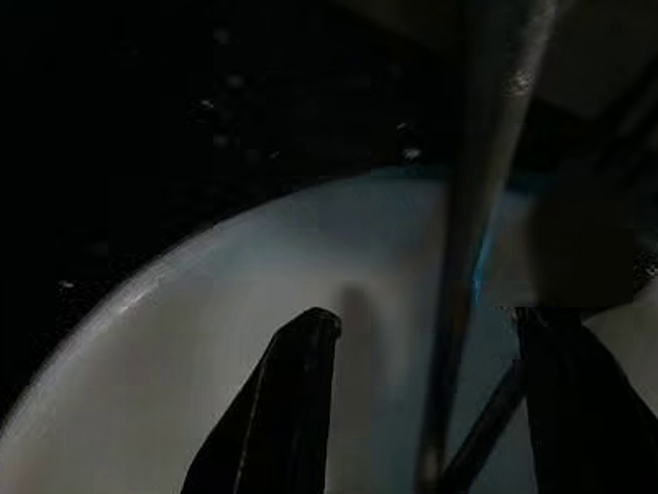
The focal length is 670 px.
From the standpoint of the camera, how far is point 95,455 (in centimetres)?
13.6

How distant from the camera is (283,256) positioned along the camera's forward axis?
0.14 m

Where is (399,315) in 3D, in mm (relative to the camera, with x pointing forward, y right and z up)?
(138, 15, -14)

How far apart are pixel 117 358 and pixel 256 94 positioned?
0.467 ft

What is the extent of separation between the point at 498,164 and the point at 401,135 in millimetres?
118

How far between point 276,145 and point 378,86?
0.04m

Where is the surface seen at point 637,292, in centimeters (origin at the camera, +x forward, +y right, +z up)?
(10.1, 4.8, -0.7)

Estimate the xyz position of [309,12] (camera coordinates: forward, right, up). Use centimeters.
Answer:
(26.6, -0.8, 9.3)

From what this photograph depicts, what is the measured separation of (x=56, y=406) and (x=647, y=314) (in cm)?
11.0

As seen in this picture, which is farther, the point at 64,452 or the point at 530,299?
the point at 64,452

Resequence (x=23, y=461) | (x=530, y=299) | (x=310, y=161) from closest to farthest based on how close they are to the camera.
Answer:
(x=530, y=299) → (x=23, y=461) → (x=310, y=161)

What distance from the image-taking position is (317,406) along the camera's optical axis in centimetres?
8.4

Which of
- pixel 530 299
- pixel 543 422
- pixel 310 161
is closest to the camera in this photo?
pixel 543 422

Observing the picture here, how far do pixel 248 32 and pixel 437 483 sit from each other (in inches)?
8.45

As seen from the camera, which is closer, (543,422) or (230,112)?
(543,422)

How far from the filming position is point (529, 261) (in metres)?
0.11

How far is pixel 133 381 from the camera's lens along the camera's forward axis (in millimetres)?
139

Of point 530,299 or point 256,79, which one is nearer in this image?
point 530,299

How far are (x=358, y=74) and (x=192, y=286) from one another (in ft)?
0.43

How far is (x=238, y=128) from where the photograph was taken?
249 mm

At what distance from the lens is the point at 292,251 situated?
13.9 centimetres

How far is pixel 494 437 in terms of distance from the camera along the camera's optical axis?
0.342 ft

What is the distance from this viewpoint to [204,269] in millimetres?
139
